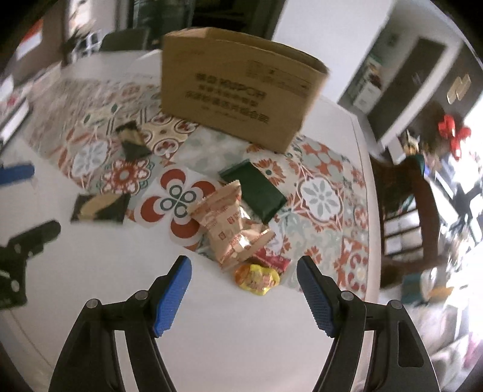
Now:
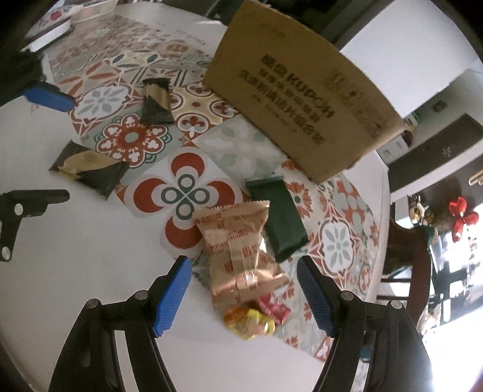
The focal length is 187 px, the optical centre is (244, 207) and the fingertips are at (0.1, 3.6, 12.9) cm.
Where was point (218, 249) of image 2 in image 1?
[210, 226]
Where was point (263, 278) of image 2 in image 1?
[252, 237]
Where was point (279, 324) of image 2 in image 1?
[282, 272]
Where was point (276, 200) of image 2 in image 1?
[247, 179]
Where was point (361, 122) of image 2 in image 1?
[289, 90]
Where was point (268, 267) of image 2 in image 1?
[253, 227]
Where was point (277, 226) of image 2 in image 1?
[255, 197]
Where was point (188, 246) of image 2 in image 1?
[192, 235]
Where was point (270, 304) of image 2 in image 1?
[268, 257]
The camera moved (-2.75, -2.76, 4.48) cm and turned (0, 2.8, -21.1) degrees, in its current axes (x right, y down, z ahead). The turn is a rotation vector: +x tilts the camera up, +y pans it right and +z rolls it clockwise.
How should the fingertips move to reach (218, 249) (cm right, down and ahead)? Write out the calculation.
Match in image 1: (210, 226)
Lens distortion: small
Corrected for the turn = (210, 226) rotated by (0, -2.8, 21.1) degrees = (196, 211)
Shift in y = 211 - 249 = -38 px
Pixels from centre = 211 - 207 = 4 px
Depth = (focal length * move down - pixels from centre * move ahead) / shift = (187 * (-2.76) - 4 * 4.48) / (-38) = (-516.12 - 17.92) / (-38) = -534.04 / (-38) = 14.1 cm
Right of the camera = (x - centre x) * depth / focal length = (218 - 244) * 14.1 / 187 = -2.0 cm
Down from the camera = (y - centre y) * depth / focal length = (249 - 207) * 14.1 / 187 = 3.2 cm
From the fingertips = (right, down, depth) - fingertips = (-2.0, 3.2, 14.1) - (0.1, 3.6, 12.9) = (-2.1, -0.4, 1.2) cm
Between the fingers? maybe
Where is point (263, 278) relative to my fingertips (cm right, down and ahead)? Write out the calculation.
Match in image 1: (252, 237)
Lens distortion: too large to triangulate
Estimated depth ≈ 14.1 cm
Right of the camera ≈ 1.5 cm
Down from the camera ≈ 5.7 cm
From the fingertips = (right, down, depth) - fingertips = (1.5, 5.7, 14.1) - (0.1, 3.6, 12.9) = (1.4, 2.1, 1.2) cm
Between the fingers? no
